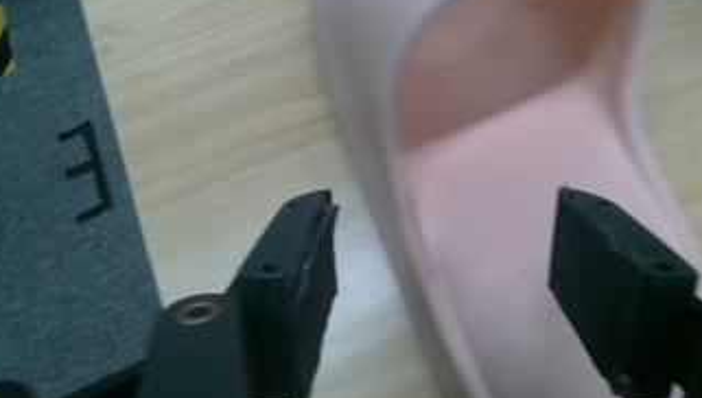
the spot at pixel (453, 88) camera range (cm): 18.0
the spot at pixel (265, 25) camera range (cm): 21.2
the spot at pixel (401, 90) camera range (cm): 18.3
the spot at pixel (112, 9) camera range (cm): 22.7
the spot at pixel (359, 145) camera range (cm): 18.6
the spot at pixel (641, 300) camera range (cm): 6.8
